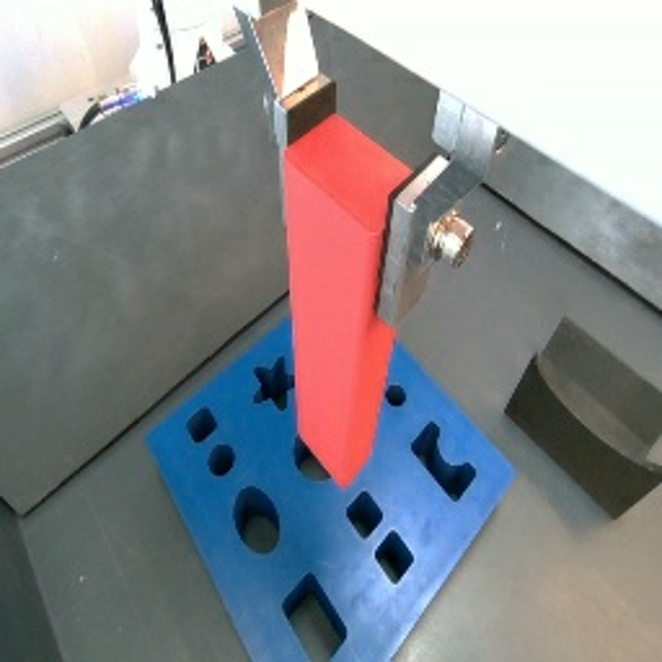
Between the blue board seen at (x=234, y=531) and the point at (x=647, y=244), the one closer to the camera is the blue board seen at (x=234, y=531).
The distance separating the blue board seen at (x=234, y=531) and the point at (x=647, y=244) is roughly 53.0 centimetres.
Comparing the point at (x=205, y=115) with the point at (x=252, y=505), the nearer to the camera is the point at (x=252, y=505).
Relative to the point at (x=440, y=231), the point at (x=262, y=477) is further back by 22.1 centimetres.
